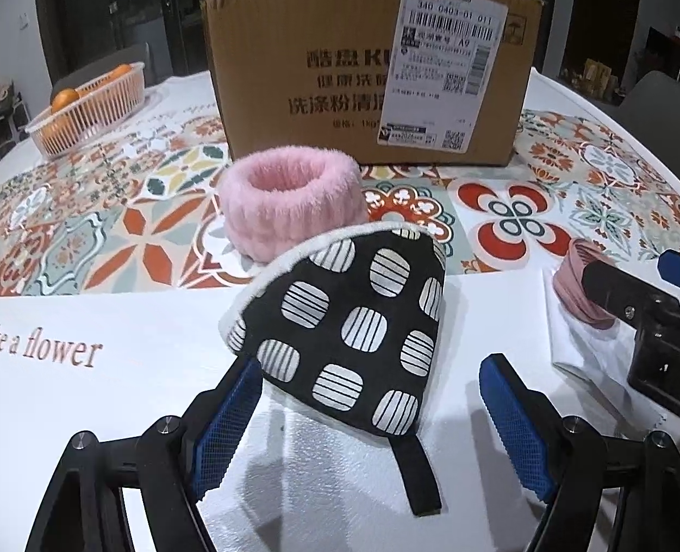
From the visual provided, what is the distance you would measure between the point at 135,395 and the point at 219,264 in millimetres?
93

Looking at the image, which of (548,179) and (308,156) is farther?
(548,179)

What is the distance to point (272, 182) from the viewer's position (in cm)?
18.5

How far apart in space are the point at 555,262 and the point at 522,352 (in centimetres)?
7.6

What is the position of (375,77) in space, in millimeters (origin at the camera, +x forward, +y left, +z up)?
(196, -21, 133)

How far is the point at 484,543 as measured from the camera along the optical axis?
0.296 feet

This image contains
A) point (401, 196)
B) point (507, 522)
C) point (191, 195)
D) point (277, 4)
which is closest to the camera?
point (507, 522)

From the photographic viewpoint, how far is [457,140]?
0.233 m

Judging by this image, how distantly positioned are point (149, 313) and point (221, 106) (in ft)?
0.489

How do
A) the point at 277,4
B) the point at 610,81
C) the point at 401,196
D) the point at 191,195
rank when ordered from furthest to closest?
the point at 610,81, the point at 191,195, the point at 401,196, the point at 277,4

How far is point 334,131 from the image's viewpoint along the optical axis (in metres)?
0.228

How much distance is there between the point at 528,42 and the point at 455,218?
14.5 centimetres

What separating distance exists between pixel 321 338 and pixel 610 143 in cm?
45.0

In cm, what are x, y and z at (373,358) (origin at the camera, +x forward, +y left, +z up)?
(12.2, -1.2, -3.1)

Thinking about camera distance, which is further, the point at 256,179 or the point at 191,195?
the point at 191,195

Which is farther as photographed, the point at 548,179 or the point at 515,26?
the point at 548,179

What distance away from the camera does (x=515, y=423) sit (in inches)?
3.07

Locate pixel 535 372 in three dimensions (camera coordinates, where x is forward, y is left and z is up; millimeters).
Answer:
(137, -93, -48)

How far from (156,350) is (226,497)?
86 millimetres

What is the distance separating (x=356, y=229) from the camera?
0.132 meters

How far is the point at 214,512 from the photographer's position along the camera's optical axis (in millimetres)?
106

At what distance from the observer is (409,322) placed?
128 millimetres

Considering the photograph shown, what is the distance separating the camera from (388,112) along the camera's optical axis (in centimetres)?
21.6
